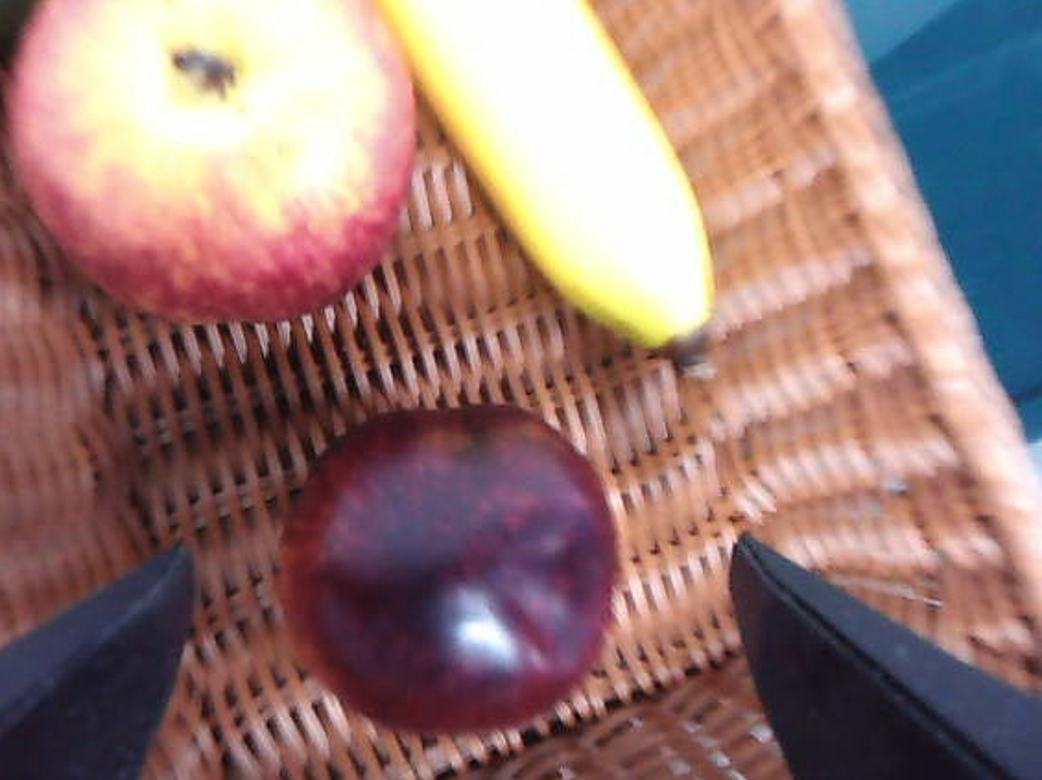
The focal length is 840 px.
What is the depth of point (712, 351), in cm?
19.7
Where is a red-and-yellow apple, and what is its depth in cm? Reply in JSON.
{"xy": [214, 115], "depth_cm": 13.1}
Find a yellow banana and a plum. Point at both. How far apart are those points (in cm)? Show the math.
Yellow banana: pixel (526, 126), depth ≈ 16.9 cm
Plum: pixel (452, 567), depth ≈ 13.1 cm
Gap in the image plane ≈ 8.1 cm
Depth gap = 16.9 − 13.1 = 3.8 cm
Straight-line distance = √(gap in the image plane² + depth gap²) = √(8.1² + 3.8²) = 8.9 cm
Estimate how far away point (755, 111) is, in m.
0.17
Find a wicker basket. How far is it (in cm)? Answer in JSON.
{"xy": [897, 382], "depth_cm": 16.2}
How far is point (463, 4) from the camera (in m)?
0.17
